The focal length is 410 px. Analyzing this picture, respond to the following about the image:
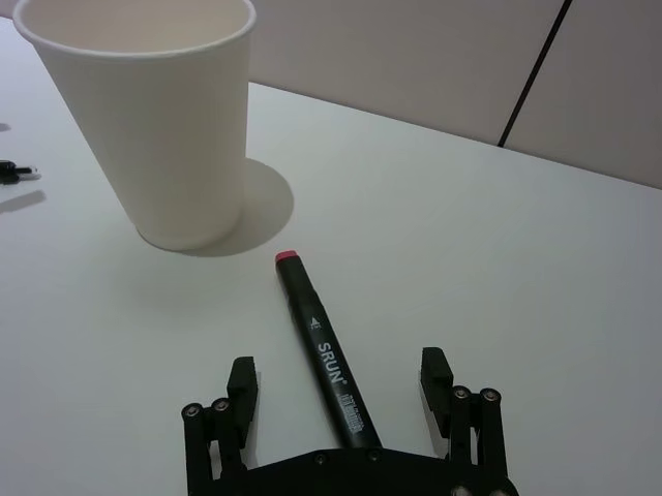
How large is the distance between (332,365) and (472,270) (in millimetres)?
113

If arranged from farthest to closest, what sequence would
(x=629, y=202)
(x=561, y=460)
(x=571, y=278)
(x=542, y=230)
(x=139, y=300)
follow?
(x=629, y=202) > (x=542, y=230) > (x=571, y=278) > (x=139, y=300) > (x=561, y=460)

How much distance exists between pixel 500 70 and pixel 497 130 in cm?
4.8

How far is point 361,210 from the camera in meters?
0.267

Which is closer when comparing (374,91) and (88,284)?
(88,284)

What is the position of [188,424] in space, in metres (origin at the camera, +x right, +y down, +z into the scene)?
(-0.048, 0.060, 0.139)

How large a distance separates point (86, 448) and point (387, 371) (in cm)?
13.3

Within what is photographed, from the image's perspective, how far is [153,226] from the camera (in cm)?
21.4

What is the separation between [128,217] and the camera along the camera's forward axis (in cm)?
22.7

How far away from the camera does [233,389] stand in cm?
15.3

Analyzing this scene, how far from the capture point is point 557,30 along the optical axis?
10.38 inches

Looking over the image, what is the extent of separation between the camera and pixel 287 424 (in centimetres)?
18.0

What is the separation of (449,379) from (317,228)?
128 millimetres

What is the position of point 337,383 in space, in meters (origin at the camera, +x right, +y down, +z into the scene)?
(0.004, 0.057, 0.170)

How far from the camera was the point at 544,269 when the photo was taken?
0.808 ft

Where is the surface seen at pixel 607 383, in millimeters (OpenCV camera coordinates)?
(140, 68, 202)

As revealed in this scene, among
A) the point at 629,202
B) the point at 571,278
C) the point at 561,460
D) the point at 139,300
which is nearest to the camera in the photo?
the point at 561,460

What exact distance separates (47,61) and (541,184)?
0.301m

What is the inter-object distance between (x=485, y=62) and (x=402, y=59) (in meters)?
0.060

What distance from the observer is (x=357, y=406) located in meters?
0.165

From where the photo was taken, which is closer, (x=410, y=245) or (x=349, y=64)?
(x=410, y=245)

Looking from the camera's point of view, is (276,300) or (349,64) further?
(349,64)

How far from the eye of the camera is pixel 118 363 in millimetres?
187
